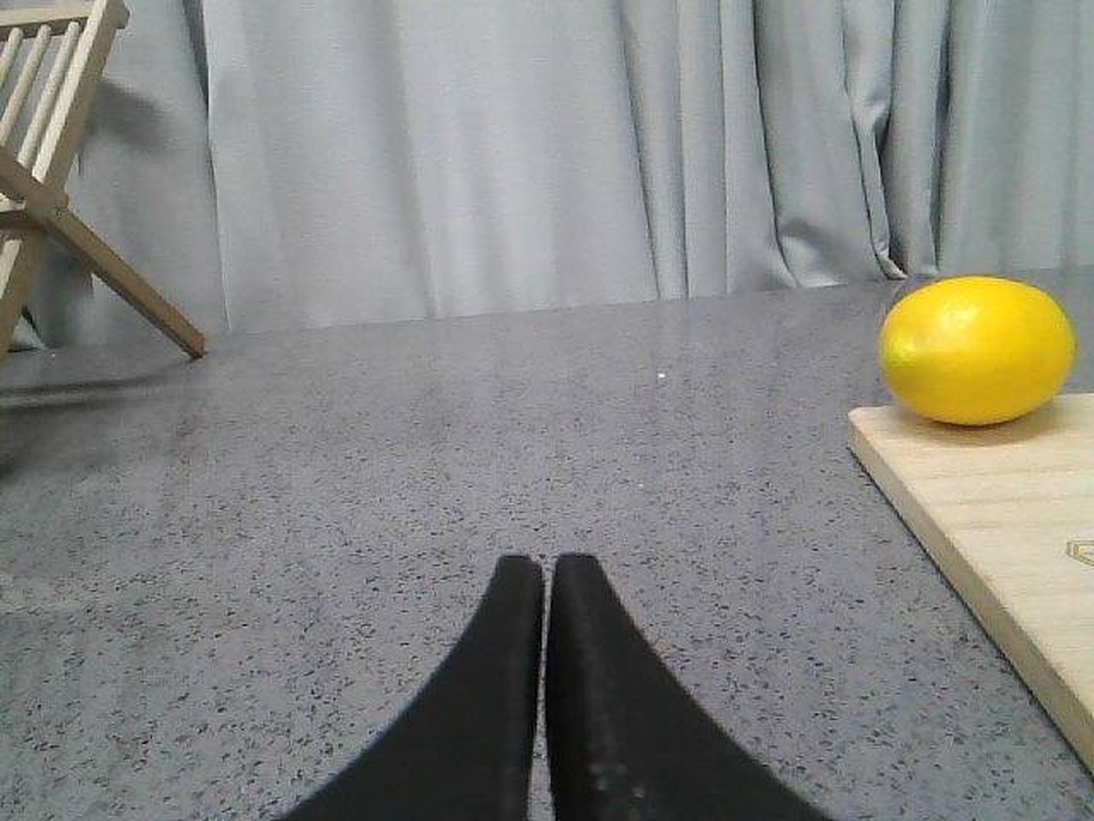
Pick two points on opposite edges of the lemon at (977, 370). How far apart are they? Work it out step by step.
True span ≈ 6.3 cm
Opposite edges: (977, 276), (977, 425)
Span in pixels = 425 − 276 = 149 px
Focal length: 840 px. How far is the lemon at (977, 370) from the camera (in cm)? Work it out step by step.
Distance = focal length × true span / span in pixels = 840 × 6.3 / 149 = 35.5 cm
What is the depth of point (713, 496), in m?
0.374
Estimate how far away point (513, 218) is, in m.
0.716
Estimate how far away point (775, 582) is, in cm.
30.8
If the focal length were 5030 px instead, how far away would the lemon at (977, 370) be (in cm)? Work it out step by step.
Distance = focal length × true span / span in pixels = 5030 × 6.3 / 149 = 212.7 cm
